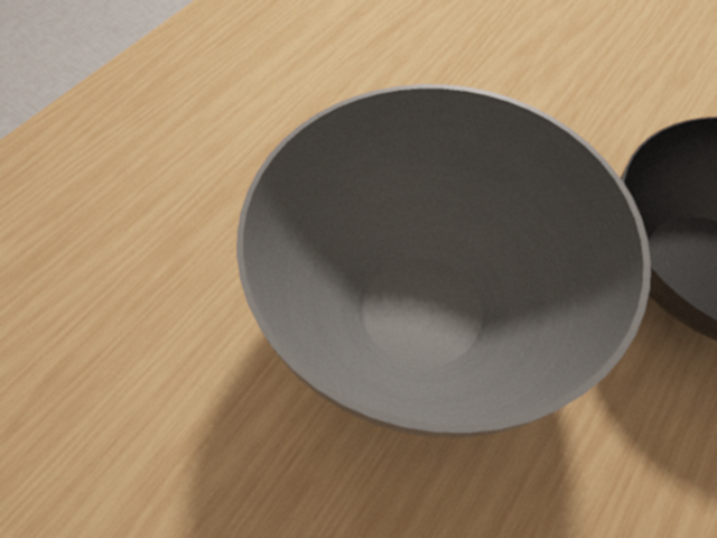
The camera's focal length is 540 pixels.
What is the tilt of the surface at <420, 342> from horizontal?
0°

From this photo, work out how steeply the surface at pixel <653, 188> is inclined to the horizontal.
47°

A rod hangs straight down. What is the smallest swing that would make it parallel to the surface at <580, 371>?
16°

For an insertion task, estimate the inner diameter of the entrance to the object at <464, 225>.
19.0 centimeters

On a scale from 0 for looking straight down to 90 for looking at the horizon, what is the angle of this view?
30°

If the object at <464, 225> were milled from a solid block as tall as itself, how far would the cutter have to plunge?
9.4 centimeters

